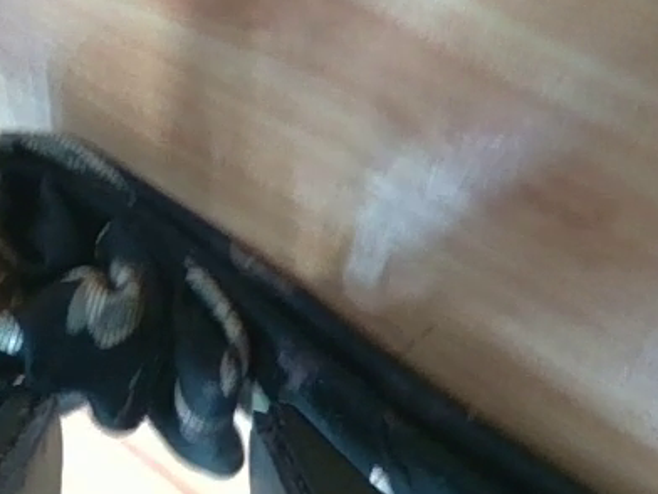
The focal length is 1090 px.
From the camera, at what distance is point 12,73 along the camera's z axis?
163 mm

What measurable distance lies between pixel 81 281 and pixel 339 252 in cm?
4.0

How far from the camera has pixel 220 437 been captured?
6.44 inches

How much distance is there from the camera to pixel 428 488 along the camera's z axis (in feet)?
0.487

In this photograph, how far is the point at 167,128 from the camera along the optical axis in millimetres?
148

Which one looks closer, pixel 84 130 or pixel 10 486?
pixel 10 486

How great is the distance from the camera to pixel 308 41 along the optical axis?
12.0 cm

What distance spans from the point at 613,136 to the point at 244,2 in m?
0.043

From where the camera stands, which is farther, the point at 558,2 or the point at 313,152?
the point at 313,152

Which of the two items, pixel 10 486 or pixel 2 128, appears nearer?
pixel 10 486

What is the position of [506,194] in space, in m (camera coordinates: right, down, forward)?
(0.018, -0.005, 0.118)

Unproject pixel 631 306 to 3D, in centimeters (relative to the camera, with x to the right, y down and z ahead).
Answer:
(3.0, 0.6, 11.8)

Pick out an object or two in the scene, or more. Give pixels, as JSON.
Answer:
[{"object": "tie", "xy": [91, 278]}]

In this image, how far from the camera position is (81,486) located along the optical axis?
0.284 m

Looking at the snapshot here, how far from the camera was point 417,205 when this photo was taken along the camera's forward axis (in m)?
0.127

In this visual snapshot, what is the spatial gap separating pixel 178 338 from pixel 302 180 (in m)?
0.035

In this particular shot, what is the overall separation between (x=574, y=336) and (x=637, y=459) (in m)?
0.019

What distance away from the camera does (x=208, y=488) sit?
8.85 inches
